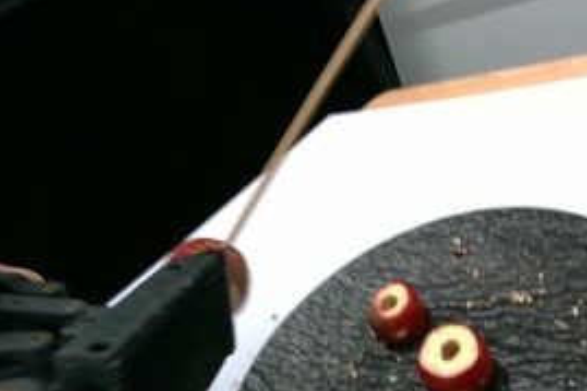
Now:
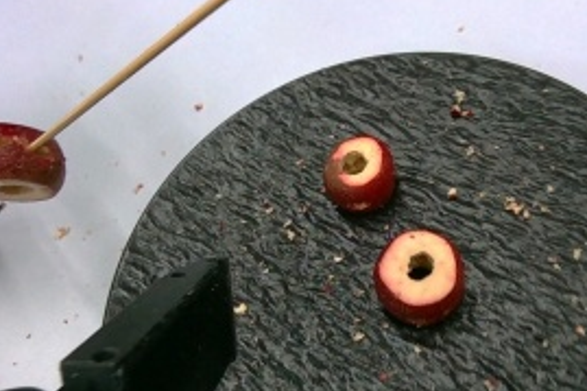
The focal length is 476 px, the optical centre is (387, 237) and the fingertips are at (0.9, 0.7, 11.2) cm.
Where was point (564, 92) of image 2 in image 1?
[529, 213]
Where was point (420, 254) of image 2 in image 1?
[448, 342]
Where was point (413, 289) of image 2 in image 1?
[448, 366]
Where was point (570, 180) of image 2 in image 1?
[554, 264]
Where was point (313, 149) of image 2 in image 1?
[360, 311]
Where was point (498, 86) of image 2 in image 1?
[483, 225]
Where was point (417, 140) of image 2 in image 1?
[436, 281]
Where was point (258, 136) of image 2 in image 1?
[318, 314]
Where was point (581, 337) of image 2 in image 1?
out of view
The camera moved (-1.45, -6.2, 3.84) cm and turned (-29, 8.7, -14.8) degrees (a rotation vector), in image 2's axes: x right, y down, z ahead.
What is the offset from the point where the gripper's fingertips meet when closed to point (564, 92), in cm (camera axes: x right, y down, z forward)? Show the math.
In image 1: (529, 213)
Lens distortion: small
Without the rotation = (529, 213) rotated by (29, -8.7, 14.8) degrees = (503, -15)
Disparity in y = -15 - 92 = -107 px
Pixels from centre = -15 - 237 = -252 px
Depth = (focal length * move down - pixels from centre * move ahead) / disparity = (476 * (-6.2) - (-252) * 3.84) / (-107) = (-2951.2 - (-967.68)) / (-107) = -1983.52 / (-107) = 18.5 cm
Right of the camera = (x - centre x) * depth / focal length = (564 - 387) * 18.5 / 476 = 6.9 cm
Down from the camera = (y - centre y) * depth / focal length = (92 - 237) * 18.5 / 476 = -5.6 cm
From the fingertips = (right, down, depth) - fingertips = (6.9, -5.6, 18.5) - (0.9, 0.7, 11.2) = (6.0, -6.3, 7.3) cm
Between the fingers? no
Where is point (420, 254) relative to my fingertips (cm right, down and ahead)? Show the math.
In image 1: (448, 342)
Lens distortion: small
Without the rotation = (448, 342) rotated by (29, -8.7, 14.8) degrees = (378, 101)
Disparity in y = 101 - 254 = -153 px
Pixels from centre = 101 - 237 = -136 px
Depth = (focal length * move down - pixels from centre * move ahead) / disparity = (476 * (-6.2) - (-136) * 3.84) / (-153) = (-2951.2 - (-522.24)) / (-153) = -2428.96 / (-153) = 15.9 cm
Right of the camera = (x - centre x) * depth / focal length = (420 - 387) * 15.9 / 476 = 1.1 cm
Down from the camera = (y - centre y) * depth / focal length = (254 - 237) * 15.9 / 476 = 0.6 cm
From the fingertips = (right, down, depth) - fingertips = (1.1, 0.6, 15.9) - (0.9, 0.7, 11.2) = (0.2, -0.1, 4.7) cm
Between the fingers? no
